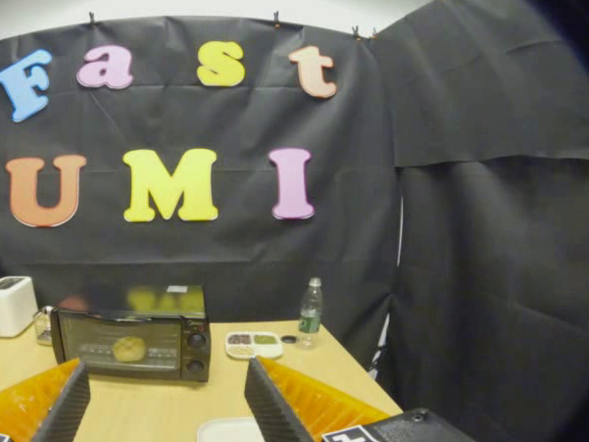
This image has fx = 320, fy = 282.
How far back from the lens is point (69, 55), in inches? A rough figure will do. 33
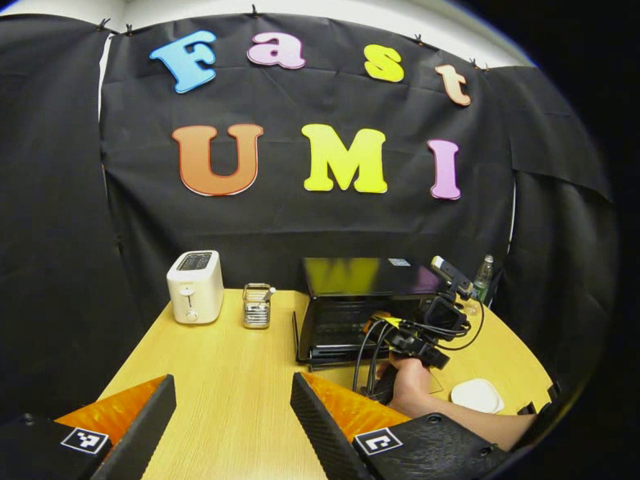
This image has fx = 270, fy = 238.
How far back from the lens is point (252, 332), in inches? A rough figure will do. 22
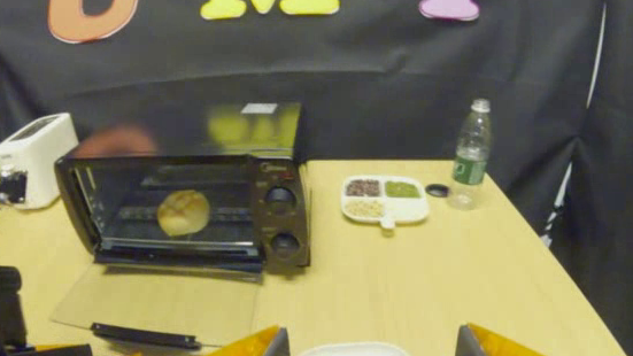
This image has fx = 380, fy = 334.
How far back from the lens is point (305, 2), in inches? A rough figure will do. 33
